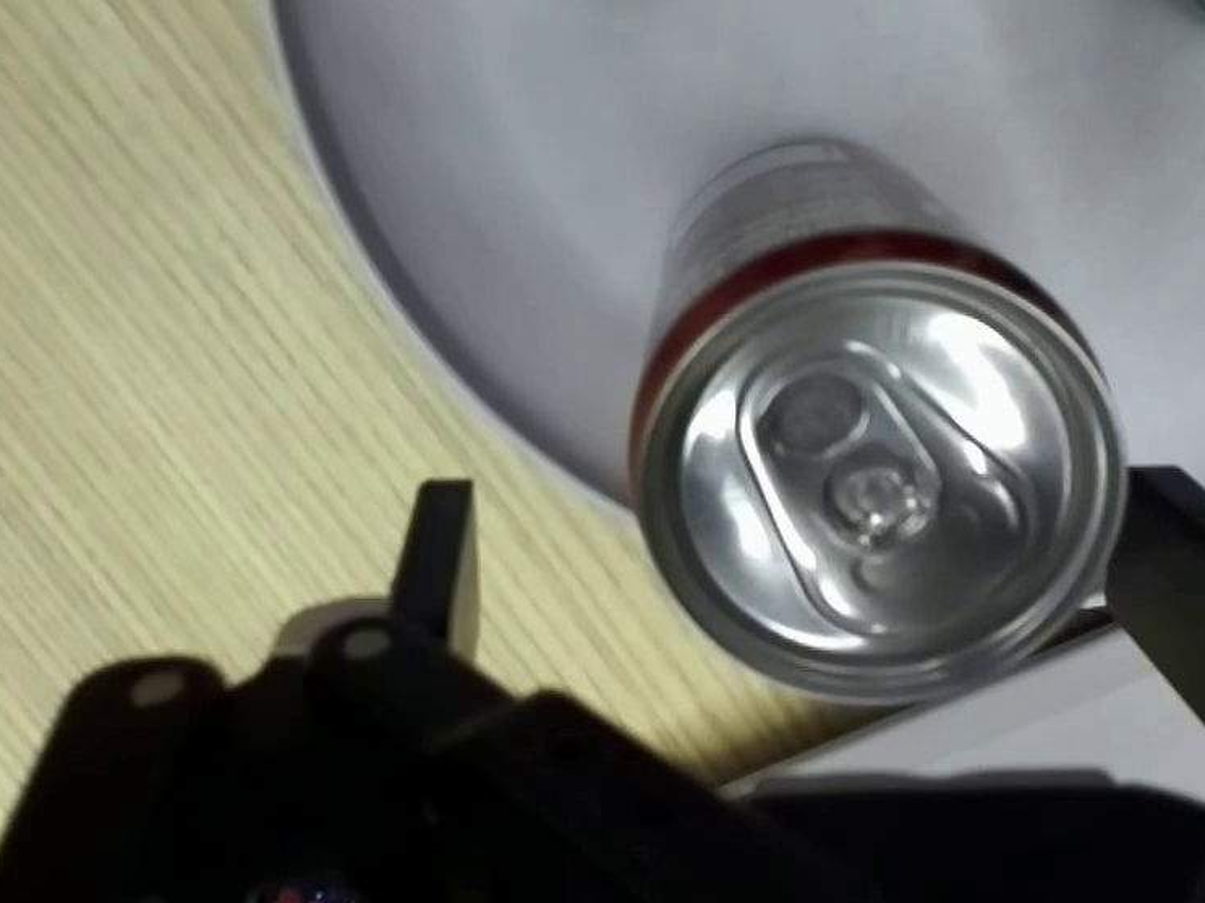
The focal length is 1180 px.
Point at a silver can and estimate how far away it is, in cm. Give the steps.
Position in the image: (875, 419)
Endpoints: (700, 623), (1008, 264)
Span in the image = √((1008 − 700)² + (623 − 264)²) = 473 px
Real span ≈ 5.5 cm
Distance from the camera = focal length × real span / span in the image = 1180 × 5.5 / 473 = 13.7 cm
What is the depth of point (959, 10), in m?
0.215
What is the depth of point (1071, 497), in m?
0.133
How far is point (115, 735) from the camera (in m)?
0.099
